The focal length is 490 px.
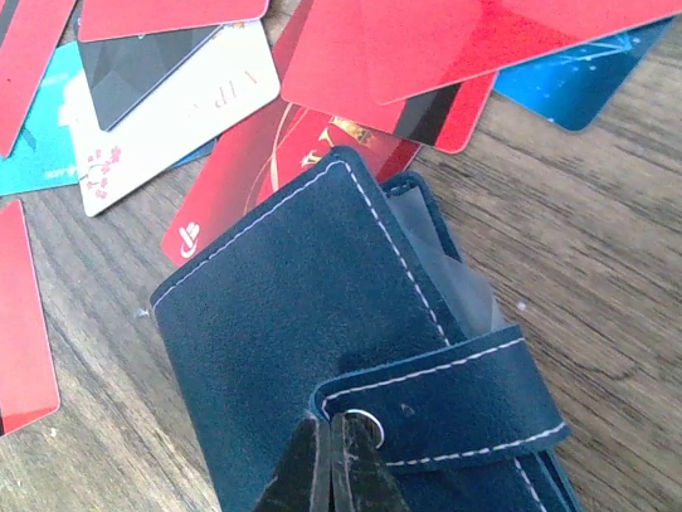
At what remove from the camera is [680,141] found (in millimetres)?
92

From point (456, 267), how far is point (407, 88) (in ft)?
0.15

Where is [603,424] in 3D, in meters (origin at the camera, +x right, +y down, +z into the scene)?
(0.050, 0.032, 0.094)

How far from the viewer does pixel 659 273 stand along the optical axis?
92 mm

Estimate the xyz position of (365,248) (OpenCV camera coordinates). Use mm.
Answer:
(5, -1, 98)

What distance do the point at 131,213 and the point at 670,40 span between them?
14.7cm

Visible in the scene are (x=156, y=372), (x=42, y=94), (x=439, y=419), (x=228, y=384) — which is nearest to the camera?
(x=439, y=419)

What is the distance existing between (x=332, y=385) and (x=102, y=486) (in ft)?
0.37

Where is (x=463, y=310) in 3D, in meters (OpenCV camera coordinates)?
(0.023, 0.010, 0.094)

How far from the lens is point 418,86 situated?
11.5 centimetres

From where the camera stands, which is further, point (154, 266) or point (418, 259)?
point (154, 266)

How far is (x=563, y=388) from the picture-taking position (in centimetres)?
9.7

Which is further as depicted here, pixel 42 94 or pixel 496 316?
pixel 42 94

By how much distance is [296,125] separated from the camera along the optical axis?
0.13 metres

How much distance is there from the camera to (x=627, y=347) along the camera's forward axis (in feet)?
0.30

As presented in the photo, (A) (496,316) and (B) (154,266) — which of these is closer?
(A) (496,316)

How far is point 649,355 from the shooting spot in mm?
91

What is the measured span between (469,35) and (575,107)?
28 millimetres

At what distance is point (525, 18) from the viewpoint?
10.5 centimetres

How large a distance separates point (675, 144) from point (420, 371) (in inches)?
2.48

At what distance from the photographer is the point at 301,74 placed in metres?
0.13

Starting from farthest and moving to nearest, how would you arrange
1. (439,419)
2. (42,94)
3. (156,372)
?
1. (42,94)
2. (156,372)
3. (439,419)

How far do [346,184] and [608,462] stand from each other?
2.89 inches
